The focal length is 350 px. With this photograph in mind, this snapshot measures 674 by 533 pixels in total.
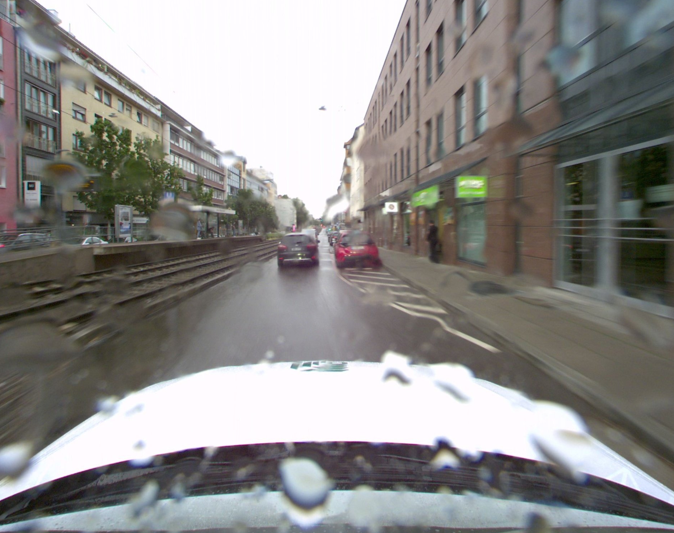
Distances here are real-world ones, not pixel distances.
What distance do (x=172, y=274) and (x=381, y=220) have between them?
62.0 ft

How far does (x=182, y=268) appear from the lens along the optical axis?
1560 centimetres

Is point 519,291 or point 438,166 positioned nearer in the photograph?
point 519,291

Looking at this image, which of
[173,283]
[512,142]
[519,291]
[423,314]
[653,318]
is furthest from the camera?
[173,283]

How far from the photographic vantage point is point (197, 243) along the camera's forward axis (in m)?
25.5

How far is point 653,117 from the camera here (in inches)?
202

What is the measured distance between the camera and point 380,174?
29.1m

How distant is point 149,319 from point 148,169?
36078 mm

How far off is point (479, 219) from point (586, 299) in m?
5.72

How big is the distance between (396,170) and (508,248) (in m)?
15.1

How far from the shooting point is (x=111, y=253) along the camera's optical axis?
1522cm

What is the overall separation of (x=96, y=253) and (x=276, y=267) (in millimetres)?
8105

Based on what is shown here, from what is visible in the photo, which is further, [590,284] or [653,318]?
[590,284]

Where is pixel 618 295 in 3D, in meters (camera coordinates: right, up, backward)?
(5.21, -0.48, -6.95)

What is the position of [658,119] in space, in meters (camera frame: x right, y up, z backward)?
(4.51, 2.06, -5.02)

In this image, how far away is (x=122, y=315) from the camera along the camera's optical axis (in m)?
7.03

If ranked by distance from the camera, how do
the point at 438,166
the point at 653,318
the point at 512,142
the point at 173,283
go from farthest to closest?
the point at 438,166, the point at 173,283, the point at 512,142, the point at 653,318

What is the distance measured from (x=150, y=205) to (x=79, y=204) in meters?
6.70

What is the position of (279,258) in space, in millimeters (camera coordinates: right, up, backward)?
(-2414, 373, -14151)

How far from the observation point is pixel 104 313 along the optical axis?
7.09 metres

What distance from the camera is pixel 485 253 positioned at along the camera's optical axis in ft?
33.5

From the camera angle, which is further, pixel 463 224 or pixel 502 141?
pixel 463 224

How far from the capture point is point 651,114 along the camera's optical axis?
476cm
